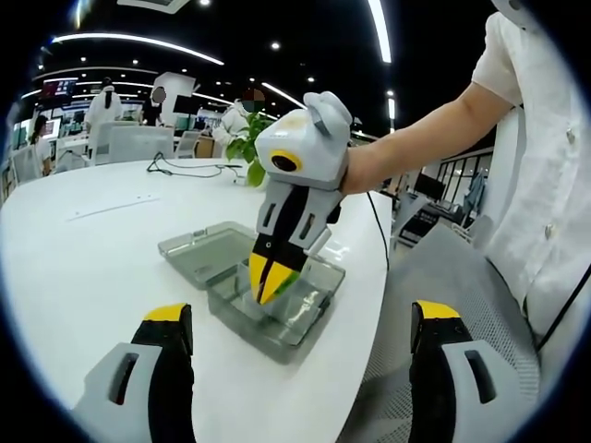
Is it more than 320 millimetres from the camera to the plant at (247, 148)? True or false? true
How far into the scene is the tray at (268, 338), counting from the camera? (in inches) about 5.9 inches
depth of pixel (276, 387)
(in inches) about 5.2 inches
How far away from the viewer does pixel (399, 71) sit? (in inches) about 97.5 inches
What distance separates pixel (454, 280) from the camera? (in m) about 0.203 metres
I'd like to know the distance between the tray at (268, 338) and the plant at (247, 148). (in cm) about 64.5 centimetres
